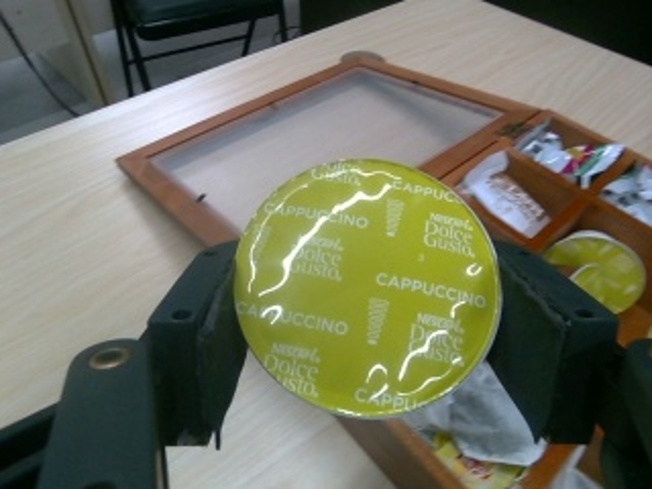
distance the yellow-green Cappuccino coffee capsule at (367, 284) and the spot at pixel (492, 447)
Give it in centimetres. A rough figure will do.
13 centimetres.
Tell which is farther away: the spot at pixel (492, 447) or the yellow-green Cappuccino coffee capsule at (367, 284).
The spot at pixel (492, 447).
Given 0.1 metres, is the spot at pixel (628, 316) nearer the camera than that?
No.
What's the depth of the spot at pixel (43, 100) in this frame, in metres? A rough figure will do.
1.49 metres.
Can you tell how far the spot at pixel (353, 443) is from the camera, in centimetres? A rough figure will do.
22 centimetres.
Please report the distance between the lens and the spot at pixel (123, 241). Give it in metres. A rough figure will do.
0.29 metres.
